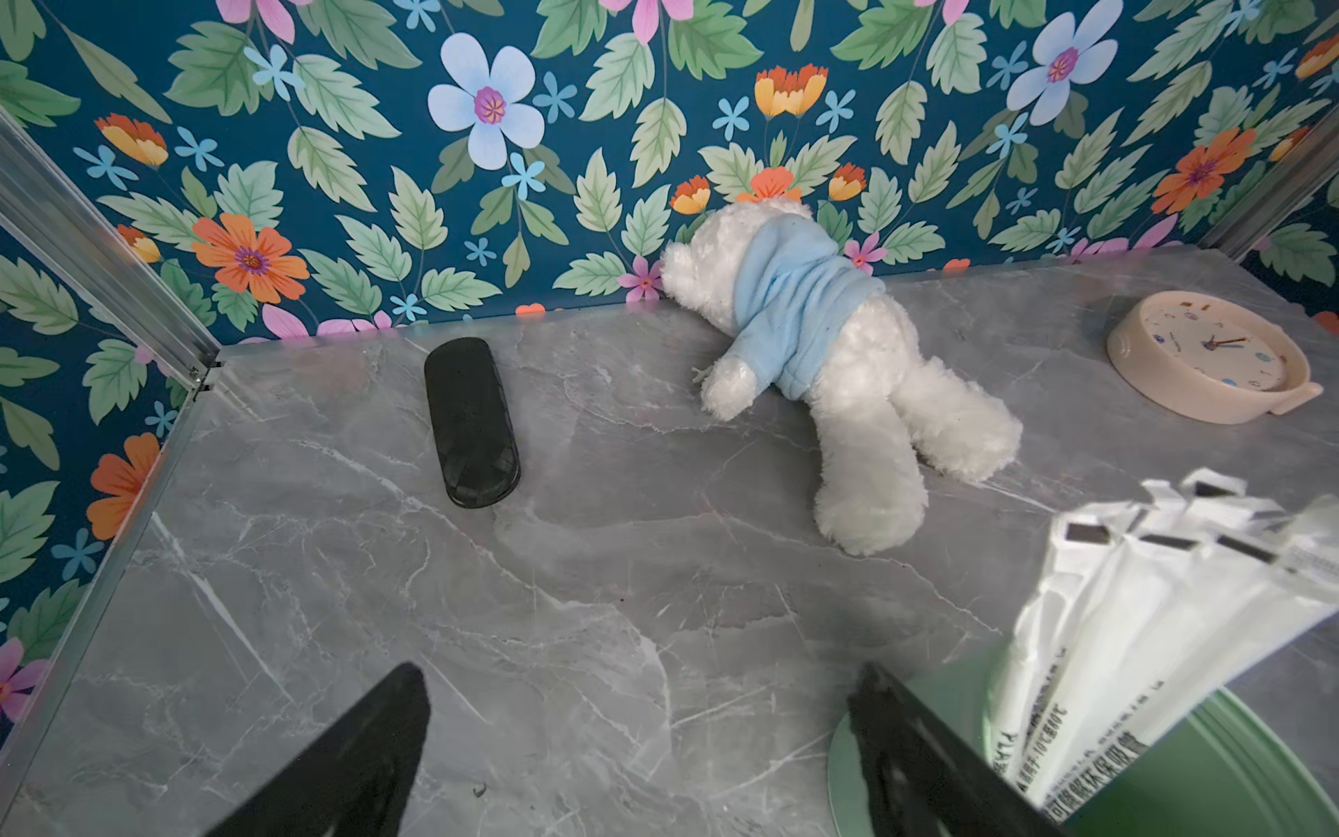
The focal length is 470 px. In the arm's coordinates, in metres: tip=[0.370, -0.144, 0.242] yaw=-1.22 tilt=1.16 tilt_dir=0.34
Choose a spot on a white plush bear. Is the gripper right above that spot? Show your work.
White plush bear: at (820, 329)
Going straight down, the gripper lands at: (644, 783)
Error right in the picture ≈ 0.131 m
Error up in the picture ≈ 0.246 m
Picture right, in the arm's axes = (cos(yaw), sin(yaw)) = (cos(-1.22), sin(-1.22)) = (0.344, -0.939)
Picture up, in the arm's axes = (-sin(yaw), cos(yaw)) = (0.939, 0.344)
Move = error right · picture right + error up · picture up = 0.131 · (0.344, -0.939) + 0.246 · (0.939, 0.344) = (0.276, -0.038) m
Target = tip + move = (0.370, -0.144) + (0.276, -0.038) = (0.646, -0.182) m
Length of the move = √(0.276² + (-0.038)²) = 0.279 m
Lined up (within 0.02 m)? 0.279 ≥ 0.02, so no
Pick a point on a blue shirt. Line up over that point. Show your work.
Blue shirt: at (802, 289)
Going straight down, the gripper lands at: (644, 783)
Error right in the picture ≈ 0.122 m
Error up in the picture ≈ 0.278 m
Picture right, in the arm's axes = (cos(yaw), sin(yaw)) = (cos(-1.22), sin(-1.22)) = (0.344, -0.939)
Picture up, in the arm's axes = (-sin(yaw), cos(yaw)) = (0.939, 0.344)
Move = error right · picture right + error up · picture up = 0.122 · (0.344, -0.939) + 0.278 · (0.939, 0.344) = (0.303, -0.019) m
Target = tip + move = (0.370, -0.144) + (0.303, -0.019) = (0.673, -0.163) m
Length of the move = √(0.303² + (-0.019)²) = 0.304 m
Lined up before the move (within 0.02 m)? 0.304 ≥ 0.02, so no
